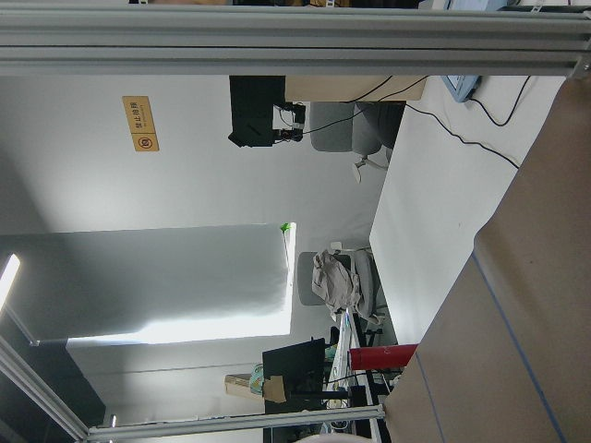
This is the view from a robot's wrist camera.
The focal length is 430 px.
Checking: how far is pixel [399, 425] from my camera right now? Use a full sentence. The distance between the camera and pixel [399, 425] comes out to 123.0 centimeters.
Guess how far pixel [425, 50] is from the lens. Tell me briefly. The photo places pixel [425, 50] at a depth of 45.0 centimeters.
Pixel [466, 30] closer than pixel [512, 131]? Yes.
